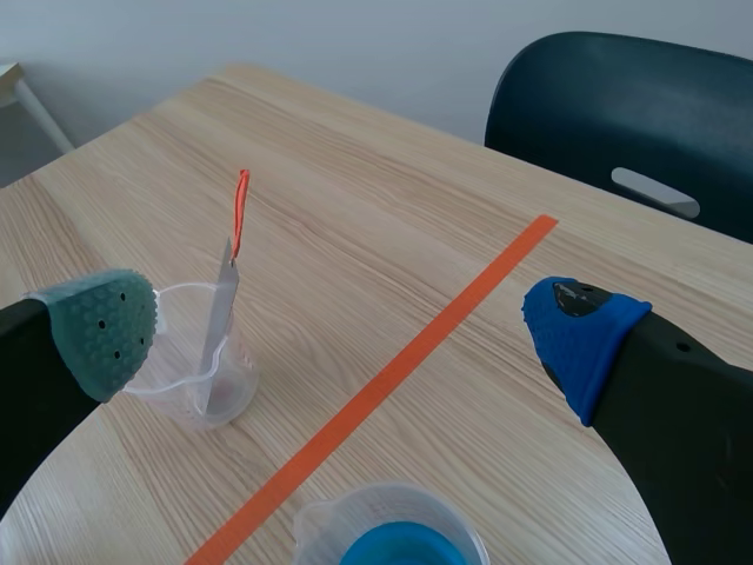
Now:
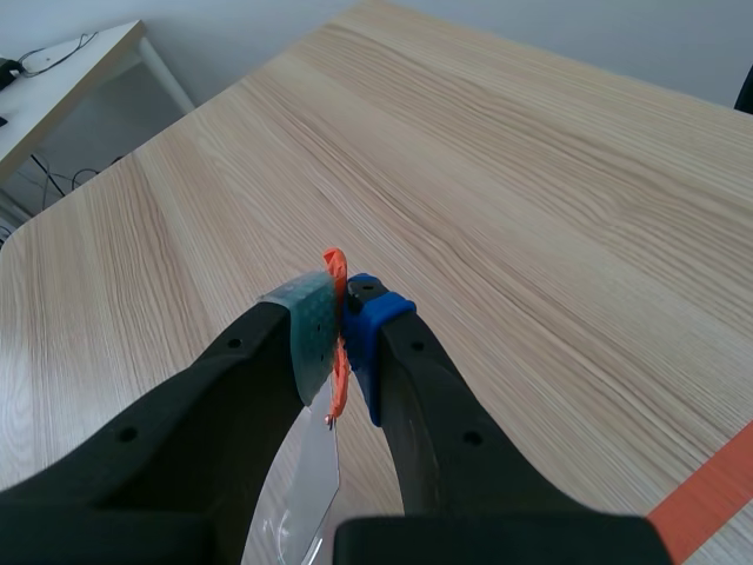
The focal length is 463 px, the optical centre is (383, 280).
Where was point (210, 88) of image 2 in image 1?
[90, 130]
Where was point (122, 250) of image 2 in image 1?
[34, 248]
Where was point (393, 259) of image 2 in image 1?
[265, 235]
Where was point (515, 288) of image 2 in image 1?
[344, 243]
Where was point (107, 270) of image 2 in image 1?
[20, 263]
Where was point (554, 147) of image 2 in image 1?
[370, 163]
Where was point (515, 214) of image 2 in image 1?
[345, 203]
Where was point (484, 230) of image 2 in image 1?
[325, 213]
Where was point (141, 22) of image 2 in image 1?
[18, 66]
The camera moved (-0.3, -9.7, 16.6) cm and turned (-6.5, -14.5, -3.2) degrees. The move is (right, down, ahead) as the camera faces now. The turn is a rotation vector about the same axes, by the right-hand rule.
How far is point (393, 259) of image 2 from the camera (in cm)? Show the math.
Match in image 1: (265, 235)
Lens distortion: small
With the camera's turn undone = (265, 235) rotated by (6.5, 14.5, 3.2) degrees = (388, 180)
Disparity in y = 180 - 259 = -79 px
Pixels from centre = 180 - 280 = -100 px
Depth = (focal length × move down - pixels from centre × move ahead) / disparity = (463 × (-9.7) - (-100) × 16.6) / (-79) = (-4491.1 - (-1660)) / (-79) = -2831.1 / (-79) = 35.8 cm
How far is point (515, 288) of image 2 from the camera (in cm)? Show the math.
Match in image 1: (344, 243)
Lens distortion: small
With the camera's turn undone = (344, 243) rotated by (6.5, 14.5, 3.2) degrees = (466, 190)
Disparity in y = 190 - 288 = -98 px
Pixels from centre = 190 - 280 = -90 px
Depth = (focal length × move down - pixels from centre × move ahead) / disparity = (463 × (-9.7) - (-90) × 16.6) / (-98) = (-4491.1 - (-1494)) / (-98) = -2997.1 / (-98) = 30.6 cm
